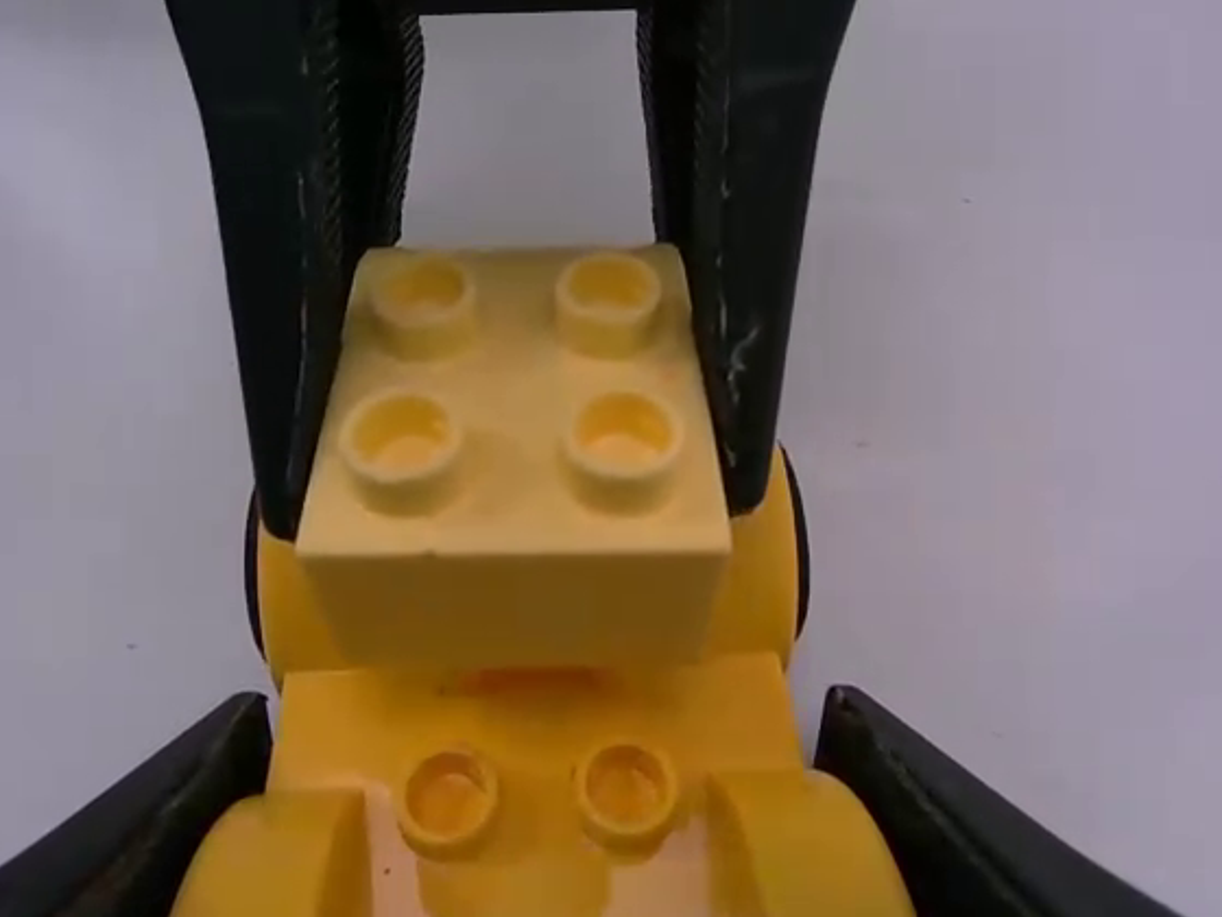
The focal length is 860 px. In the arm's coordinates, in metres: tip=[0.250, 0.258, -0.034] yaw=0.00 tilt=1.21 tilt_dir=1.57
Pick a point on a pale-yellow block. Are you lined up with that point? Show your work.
Pale-yellow block: at (513, 507)
Going straight down, the gripper lands at: (550, 739)
Gap right in the image ≈ -0.003 m
Gap up in the image ≈ 0.001 m
Image right, in the arm's axes = (cos(yaw), sin(yaw)) = (cos(0.00), sin(0.00)) = (1.000, 0.000)
Image up, in the arm's axes = (-sin(yaw), cos(yaw)) = (0.000, 1.000)
Move = gap right × image right + gap up × image up = -0.003 × (1.000, 0.000) + 0.001 × (0.000, 1.000) = (-0.003, 0.001) m
New position = tip + move = (0.250, 0.258) + (-0.003, 0.001) = (0.247, 0.259) m
Distance to move = √((-0.003)² + 0.001²) = 0.003 m
Lined up (within 0.02 m)? 0.003 < 0.02, so yes
